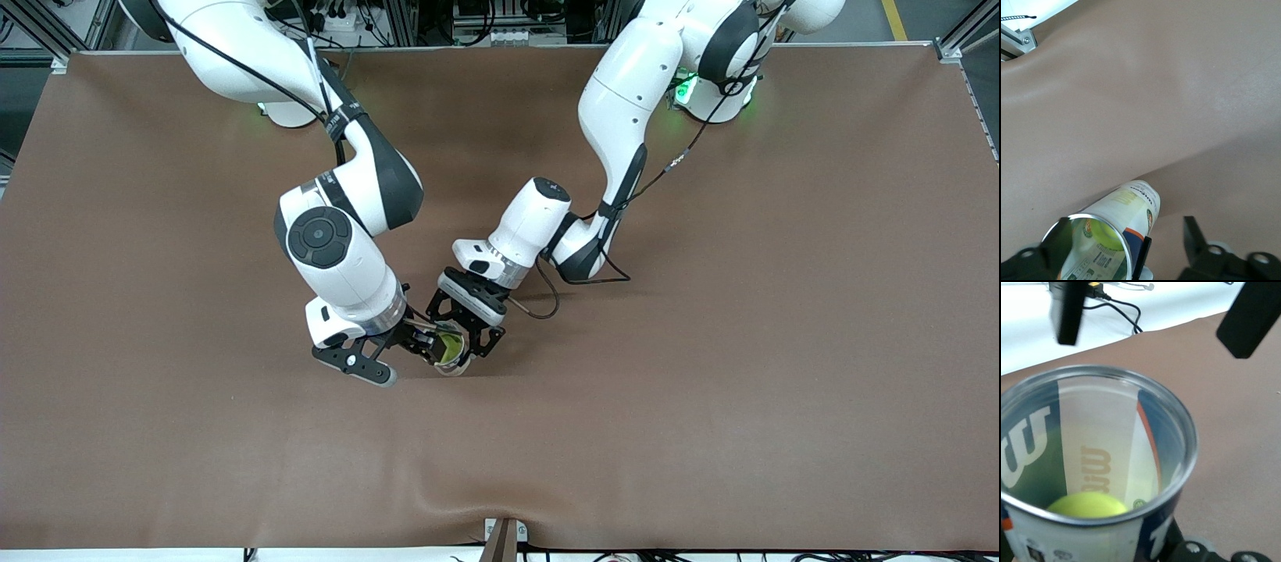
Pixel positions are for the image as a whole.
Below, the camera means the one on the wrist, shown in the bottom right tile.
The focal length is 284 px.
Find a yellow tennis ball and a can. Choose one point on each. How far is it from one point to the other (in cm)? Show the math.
Yellow tennis ball: at (1088, 504), depth ≈ 17.5 cm
Can: at (1181, 459), depth ≈ 11.2 cm
Offset in the image plane ≈ 5.5 cm
Depth offset = 17.5 − 11.2 = 6.3 cm
Total distance = √(offset in the image plane² + depth offset²) = √(5.5² + 6.3²) = 8.4 cm
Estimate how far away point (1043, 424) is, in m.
0.145
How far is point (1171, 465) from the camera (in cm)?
12.7
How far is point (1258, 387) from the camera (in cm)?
49.2
